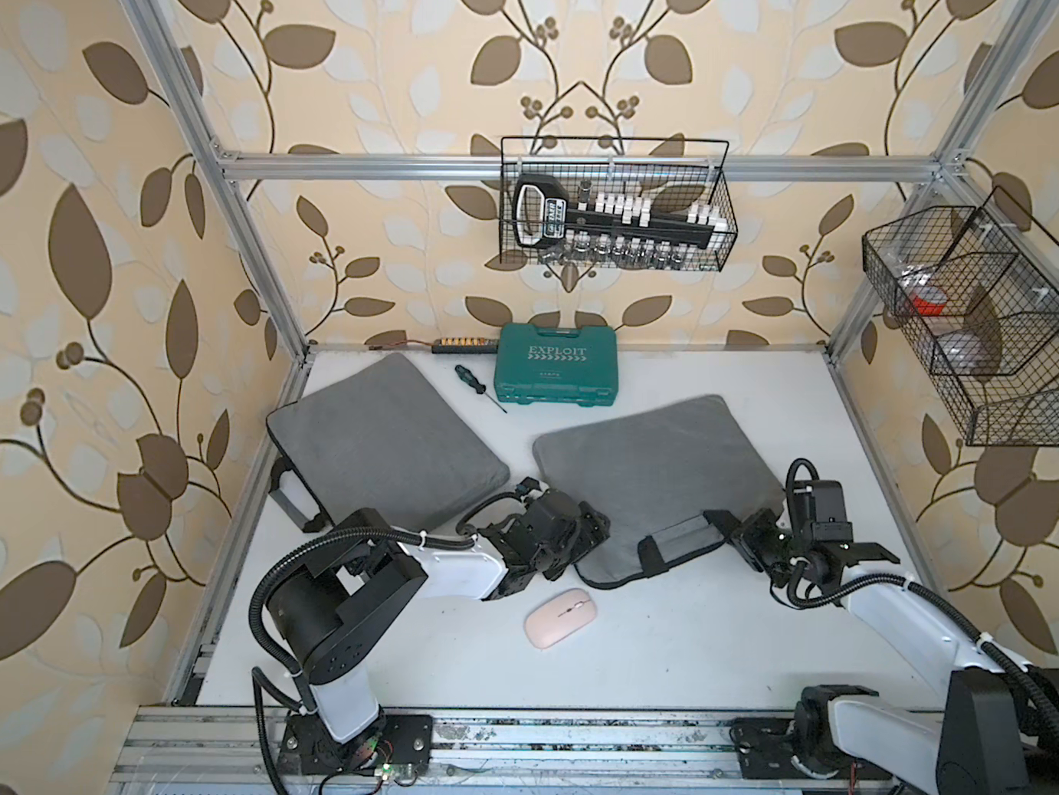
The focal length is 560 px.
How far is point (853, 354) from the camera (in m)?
1.229
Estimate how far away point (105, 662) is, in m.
0.723
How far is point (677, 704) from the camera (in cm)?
79.3
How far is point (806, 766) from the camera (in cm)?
72.3
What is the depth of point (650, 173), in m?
0.929
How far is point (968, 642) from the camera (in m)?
0.479
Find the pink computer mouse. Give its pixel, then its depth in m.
(559, 613), 0.852 m
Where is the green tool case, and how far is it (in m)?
(538, 365), 1.152 m
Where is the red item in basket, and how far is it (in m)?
(923, 308), 0.836 m
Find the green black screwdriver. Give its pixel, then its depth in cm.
(461, 370), 117.5 cm
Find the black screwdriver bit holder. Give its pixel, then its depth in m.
(442, 343), 1.223 m
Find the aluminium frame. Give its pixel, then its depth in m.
(137, 747), 0.768 m
